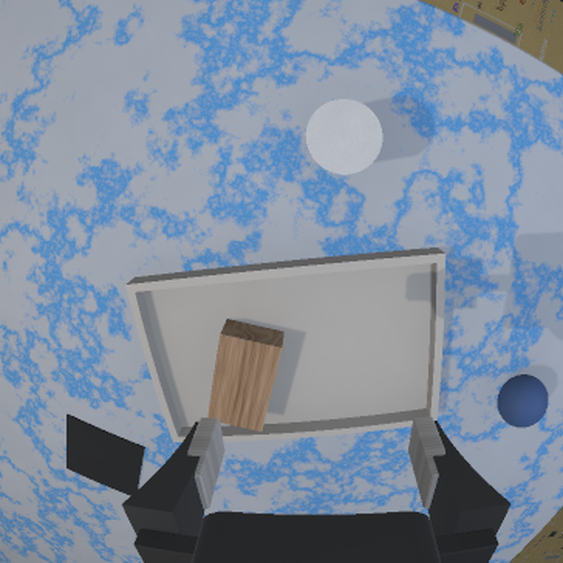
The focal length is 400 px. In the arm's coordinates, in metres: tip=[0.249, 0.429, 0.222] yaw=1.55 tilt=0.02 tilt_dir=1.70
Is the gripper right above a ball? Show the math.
Ball: pixel (523, 401)
Spot straight below the gripper: (311, 292)
Gap right in the picture ≈ 0.145 m
Gap up in the picture ≈ -0.070 m
Picture right, in the arm's axes = (cos(yaw), sin(yaw)) = (cos(1.55), sin(1.55)) = (0.021, 1.000)
Picture up, in the arm's axes = (-sin(yaw), cos(yaw)) = (-1.000, 0.021)
Move = gap right · picture right + gap up · picture up = 0.145 · (0.021, 1.000) + (-0.070) · (-1.000, 0.021) = (0.073, 0.144) m
Goal = tip + move = (0.249, 0.429) + (0.073, 0.144) = (0.322, 0.573) m
Length of the move = √(0.073² + 0.144²) = 0.161 m
Lined up (within 0.02 m)? 0.161 ≥ 0.02, so no
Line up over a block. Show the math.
Block: pixel (245, 373)
Spot straight below the gripper: (311, 292)
Gap right in the picture ≈ -0.041 m
Gap up in the picture ≈ -0.044 m
Picture right, in the arm's axes = (cos(yaw), sin(yaw)) = (cos(1.55), sin(1.55)) = (0.021, 1.000)
Picture up, in the arm's axes = (-sin(yaw), cos(yaw)) = (-1.000, 0.021)
Move = gap right · picture right + gap up · picture up = -0.041 · (0.021, 1.000) + (-0.044) · (-1.000, 0.021) = (0.043, -0.042) m
Goal = tip + move = (0.249, 0.429) + (0.043, -0.042) = (0.292, 0.387) m
Length of the move = √(0.043² + (-0.042)²) = 0.060 m
Already lined up (within 0.02 m)? 0.060 ≥ 0.02, so no
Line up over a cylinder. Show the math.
Cylinder: pixel (344, 136)
Spot straight below the gripper: (311, 292)
Gap right in the picture ≈ 0.014 m
Gap up in the picture ≈ 0.092 m
Picture right, in the arm's axes = (cos(yaw), sin(yaw)) = (cos(1.55), sin(1.55)) = (0.021, 1.000)
Picture up, in the arm's axes = (-sin(yaw), cos(yaw)) = (-1.000, 0.021)
Move = gap right · picture right + gap up · picture up = 0.014 · (0.021, 1.000) + 0.092 · (-1.000, 0.021) = (-0.092, 0.016) m
Goal = tip + move = (0.249, 0.429) + (-0.092, 0.016) = (0.157, 0.445) m
Length of the move = √((-0.092)² + 0.016²) = 0.093 m
Already lined up (within 0.02 m)? 0.093 ≥ 0.02, so no
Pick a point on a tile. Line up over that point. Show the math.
Tile: pixel (102, 457)
Spot straight below the gripper: (311, 292)
Gap right in the picture ≈ -0.185 m
Gap up in the picture ≈ -0.154 m
Picture right, in the arm's axes = (cos(yaw), sin(yaw)) = (cos(1.55), sin(1.55)) = (0.021, 1.000)
Picture up, in the arm's axes = (-sin(yaw), cos(yaw)) = (-1.000, 0.021)
Move = gap right · picture right + gap up · picture up = -0.185 · (0.021, 1.000) + (-0.154) · (-1.000, 0.021) = (0.150, -0.188) m
Goal = tip + move = (0.249, 0.429) + (0.150, -0.188) = (0.399, 0.241) m
Length of the move = √(0.150² + (-0.188)²) = 0.241 m
Already lined up (within 0.02 m)? 0.241 ≥ 0.02, so no
